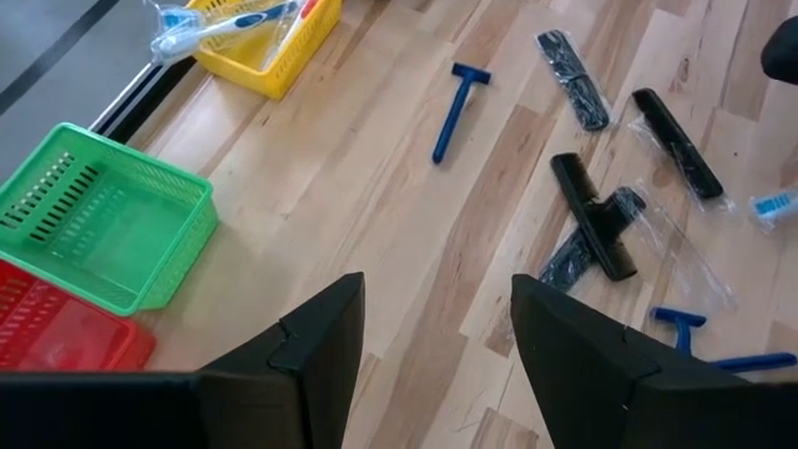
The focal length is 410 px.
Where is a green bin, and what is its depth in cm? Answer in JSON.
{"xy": [109, 220], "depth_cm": 36.0}
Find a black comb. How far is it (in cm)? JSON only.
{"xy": [671, 136], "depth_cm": 38.4}
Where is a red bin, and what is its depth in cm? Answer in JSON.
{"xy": [62, 336], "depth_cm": 32.9}
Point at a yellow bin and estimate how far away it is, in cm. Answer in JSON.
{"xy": [233, 64], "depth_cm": 35.0}
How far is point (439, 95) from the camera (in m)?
0.409
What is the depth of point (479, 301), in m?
0.338
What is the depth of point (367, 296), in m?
0.340
